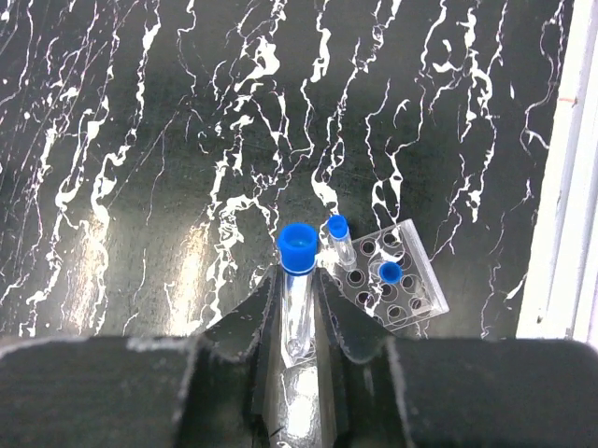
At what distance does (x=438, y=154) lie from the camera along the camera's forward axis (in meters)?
0.316

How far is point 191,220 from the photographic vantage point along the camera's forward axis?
0.345 metres

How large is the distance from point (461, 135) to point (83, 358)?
1.099ft

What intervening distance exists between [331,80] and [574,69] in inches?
8.08

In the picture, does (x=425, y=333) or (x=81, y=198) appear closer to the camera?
(x=425, y=333)

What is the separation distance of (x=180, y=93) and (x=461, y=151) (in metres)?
0.267

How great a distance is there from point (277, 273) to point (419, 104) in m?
0.253

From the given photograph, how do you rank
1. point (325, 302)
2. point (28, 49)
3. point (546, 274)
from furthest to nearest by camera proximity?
point (28, 49)
point (546, 274)
point (325, 302)

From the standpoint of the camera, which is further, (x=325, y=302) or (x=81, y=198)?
(x=81, y=198)

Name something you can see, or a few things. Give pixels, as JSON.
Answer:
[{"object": "clear perforated tube rack", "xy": [404, 280]}, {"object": "clear blue-capped test tube", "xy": [297, 245]}]

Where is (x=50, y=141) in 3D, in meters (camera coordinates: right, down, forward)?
(-0.260, -0.090, 0.374)

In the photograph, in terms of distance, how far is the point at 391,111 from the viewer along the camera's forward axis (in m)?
0.325

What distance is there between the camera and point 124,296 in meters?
0.349

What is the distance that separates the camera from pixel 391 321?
1.009 ft

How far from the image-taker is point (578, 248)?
29.4cm

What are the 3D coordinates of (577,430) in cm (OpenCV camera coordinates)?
(2.2, 1.6, 2.9)

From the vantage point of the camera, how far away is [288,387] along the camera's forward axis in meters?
0.320

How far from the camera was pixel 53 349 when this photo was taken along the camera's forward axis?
0.111ft
